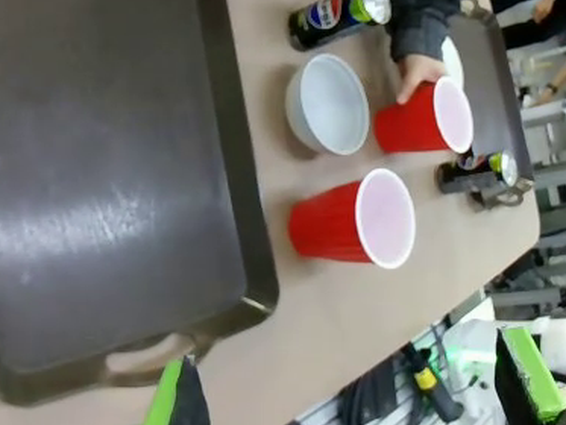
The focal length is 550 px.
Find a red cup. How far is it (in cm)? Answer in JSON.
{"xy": [381, 226], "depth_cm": 57.6}
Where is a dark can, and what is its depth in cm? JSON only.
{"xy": [358, 6], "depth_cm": 57.0}
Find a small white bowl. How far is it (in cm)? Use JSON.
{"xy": [328, 113], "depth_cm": 65.1}
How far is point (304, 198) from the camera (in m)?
0.608
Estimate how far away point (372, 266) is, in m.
0.676
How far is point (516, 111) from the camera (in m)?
1.141
